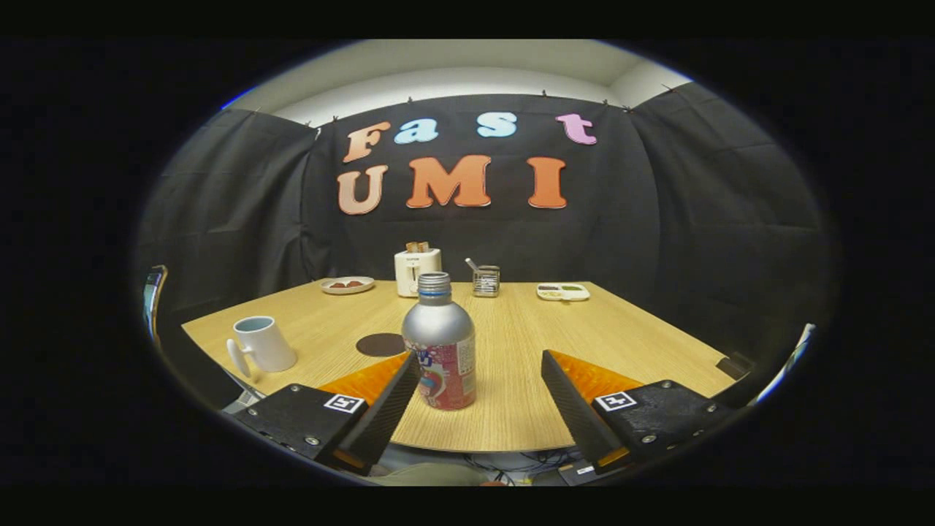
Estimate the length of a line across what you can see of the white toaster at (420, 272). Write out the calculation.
Actual span: about 14.8 cm
Opposite edges: (396, 275), (441, 270)
Apparent span = sqrt((441 - 396)^2 + (275 - 270)^2) = 45 px
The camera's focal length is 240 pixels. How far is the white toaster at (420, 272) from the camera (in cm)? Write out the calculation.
Depth = focal length * actual span / apparent span = 240 * 14.8 / 45 = 78.9 cm
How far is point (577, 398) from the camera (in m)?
0.079
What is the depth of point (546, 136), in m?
0.850
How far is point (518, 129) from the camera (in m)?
0.865
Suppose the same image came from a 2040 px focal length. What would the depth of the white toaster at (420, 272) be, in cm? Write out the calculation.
Depth = focal length * actual span / apparent span = 2040 * 14.8 / 45 = 670.9 cm
